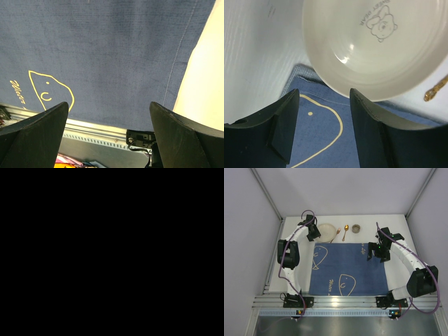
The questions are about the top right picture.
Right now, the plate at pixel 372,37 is 10.2 centimetres from the gripper tips.
